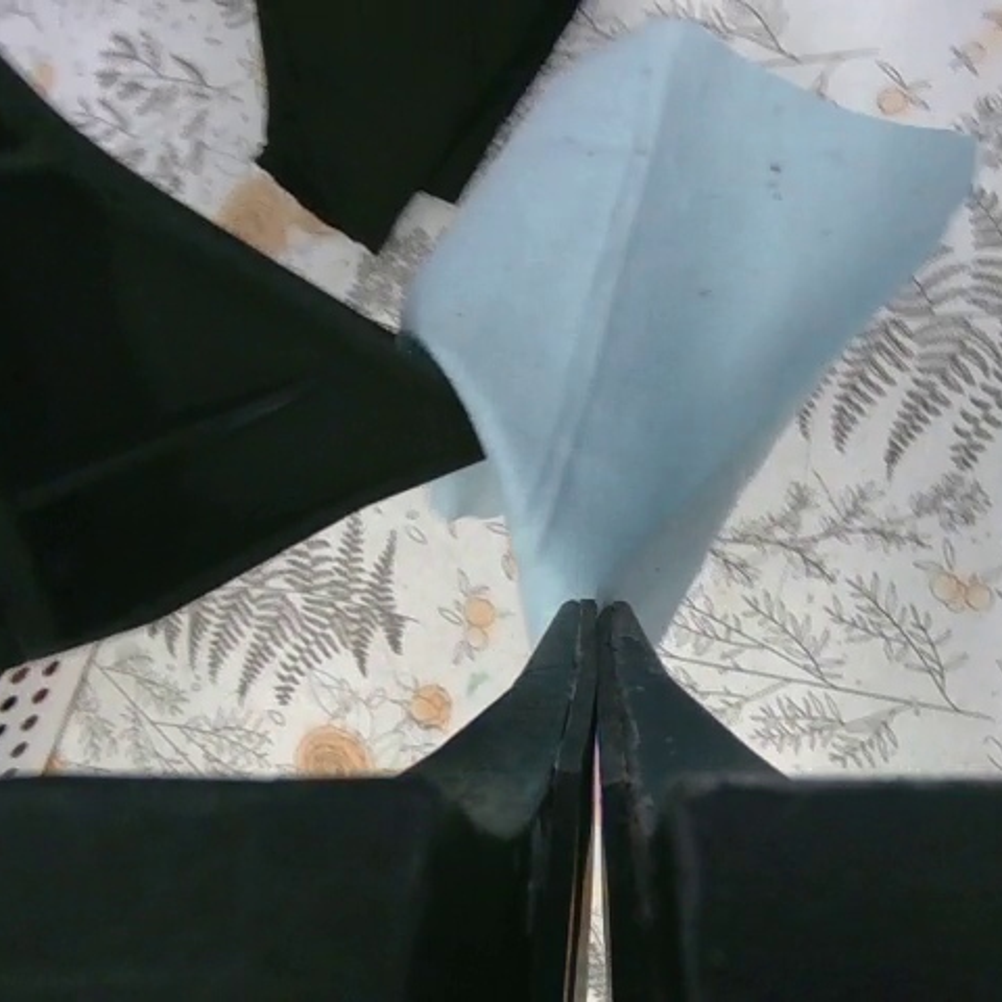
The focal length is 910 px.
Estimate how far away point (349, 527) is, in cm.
37.2
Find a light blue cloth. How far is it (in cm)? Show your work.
Position in the image: (696, 224)
Edge pixels: (474, 190), (791, 415)
Size in pixels = √((791 - 474)² + (415 - 190)²) = 389 px
Real size ≈ 7.0 cm
Distance from the camera = focal length · real size / size in pixels = 910 · 7.0 / 389 = 16.4 cm
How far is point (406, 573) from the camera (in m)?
0.36
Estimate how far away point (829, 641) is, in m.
0.30
